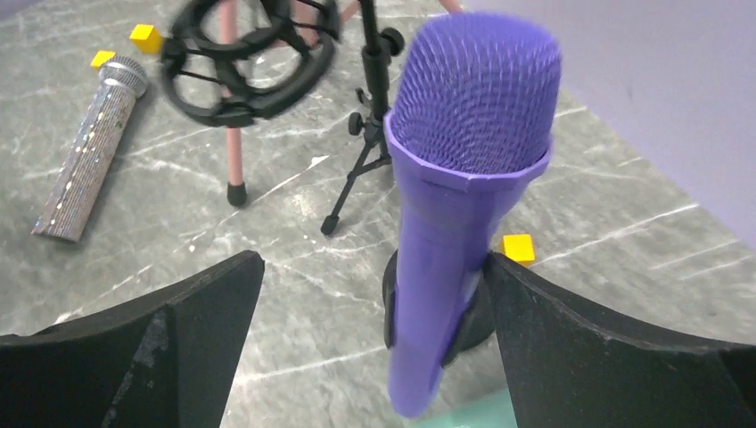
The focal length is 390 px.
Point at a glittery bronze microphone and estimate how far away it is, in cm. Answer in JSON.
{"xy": [61, 223], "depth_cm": 39.4}
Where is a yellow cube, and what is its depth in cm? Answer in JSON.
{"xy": [145, 36], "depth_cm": 50.4}
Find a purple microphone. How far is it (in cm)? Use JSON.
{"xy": [471, 116], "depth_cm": 9.7}
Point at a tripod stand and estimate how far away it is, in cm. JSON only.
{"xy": [384, 44], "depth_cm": 28.0}
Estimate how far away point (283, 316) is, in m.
0.372
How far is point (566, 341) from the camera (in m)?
0.082
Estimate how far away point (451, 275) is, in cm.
13.6
